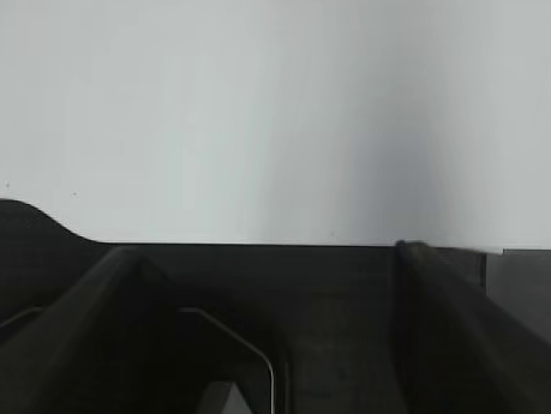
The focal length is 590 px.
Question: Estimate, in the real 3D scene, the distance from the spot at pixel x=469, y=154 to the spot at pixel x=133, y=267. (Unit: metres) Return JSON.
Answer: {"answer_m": 0.264}

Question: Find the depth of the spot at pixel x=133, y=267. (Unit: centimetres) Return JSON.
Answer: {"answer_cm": 10.9}

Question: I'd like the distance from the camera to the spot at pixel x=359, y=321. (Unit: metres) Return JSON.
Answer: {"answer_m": 0.349}

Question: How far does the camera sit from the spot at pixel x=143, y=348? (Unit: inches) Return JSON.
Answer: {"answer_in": 4.7}

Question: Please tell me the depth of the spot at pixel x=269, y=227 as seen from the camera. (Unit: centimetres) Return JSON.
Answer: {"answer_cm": 33.6}

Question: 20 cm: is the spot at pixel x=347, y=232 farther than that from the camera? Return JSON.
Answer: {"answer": true}

